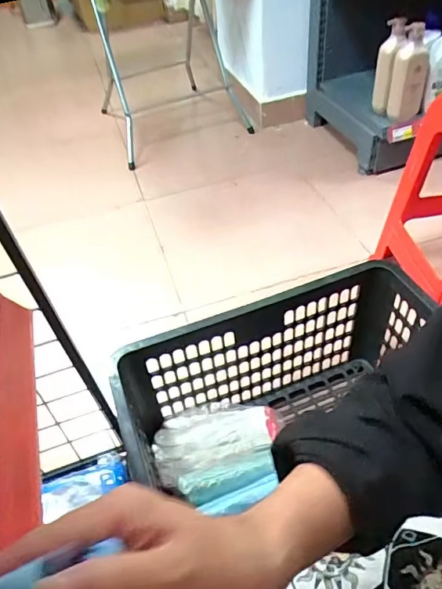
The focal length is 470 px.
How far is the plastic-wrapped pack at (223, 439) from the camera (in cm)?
80.0
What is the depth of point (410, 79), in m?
1.143
